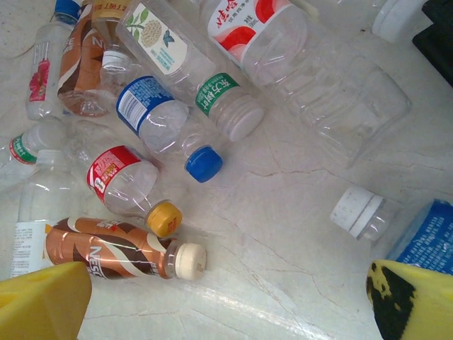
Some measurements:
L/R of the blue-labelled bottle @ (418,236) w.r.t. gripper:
Right
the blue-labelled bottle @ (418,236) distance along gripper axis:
0.05 meters
